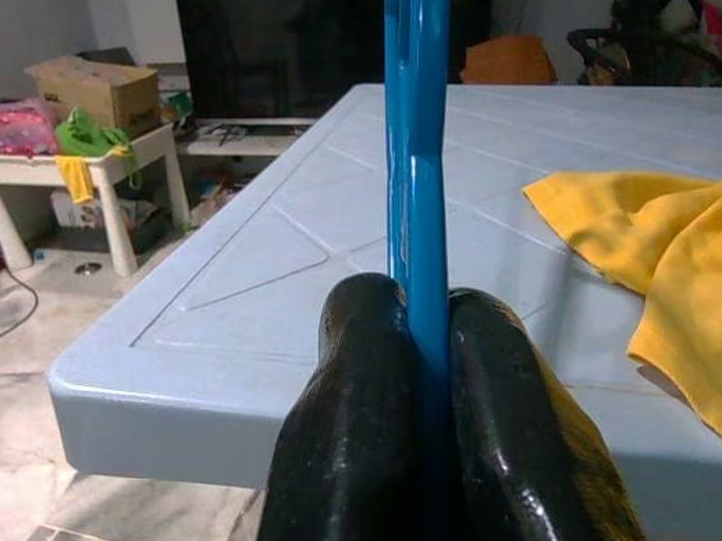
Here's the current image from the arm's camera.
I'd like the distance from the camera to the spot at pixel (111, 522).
1044mm
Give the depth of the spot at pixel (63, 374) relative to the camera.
222mm
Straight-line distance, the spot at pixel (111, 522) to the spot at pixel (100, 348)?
978mm
